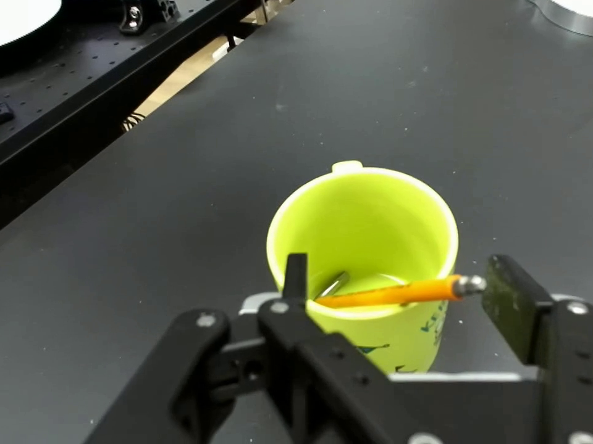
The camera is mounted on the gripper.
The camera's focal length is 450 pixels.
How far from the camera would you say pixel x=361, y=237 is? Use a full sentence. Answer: Pixel x=361, y=237 sits 26.2 centimeters from the camera.
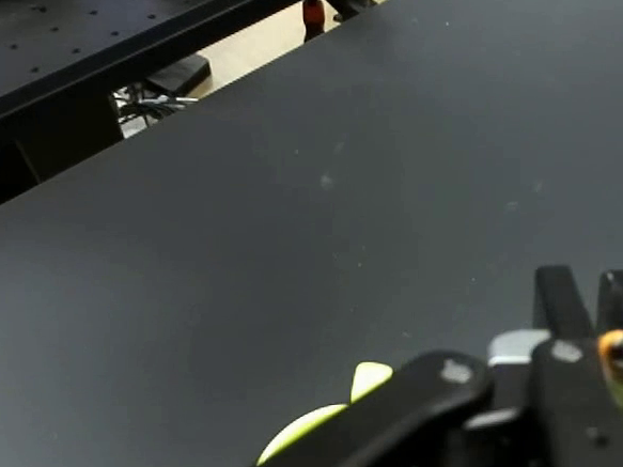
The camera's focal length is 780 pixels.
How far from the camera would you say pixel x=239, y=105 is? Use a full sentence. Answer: Pixel x=239, y=105 sits 59.2 centimeters from the camera.
